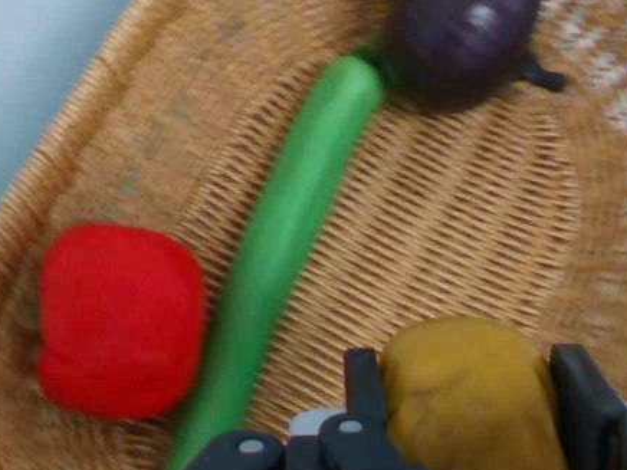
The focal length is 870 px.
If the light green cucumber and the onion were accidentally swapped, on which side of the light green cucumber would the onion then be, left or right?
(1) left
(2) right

(1)

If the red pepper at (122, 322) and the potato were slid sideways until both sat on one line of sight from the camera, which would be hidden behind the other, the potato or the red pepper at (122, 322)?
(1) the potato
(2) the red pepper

(2)

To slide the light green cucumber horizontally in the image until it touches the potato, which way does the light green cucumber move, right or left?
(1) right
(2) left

(1)

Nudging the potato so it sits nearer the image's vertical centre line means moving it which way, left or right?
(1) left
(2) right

(1)

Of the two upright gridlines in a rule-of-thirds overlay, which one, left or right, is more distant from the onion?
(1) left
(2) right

(1)

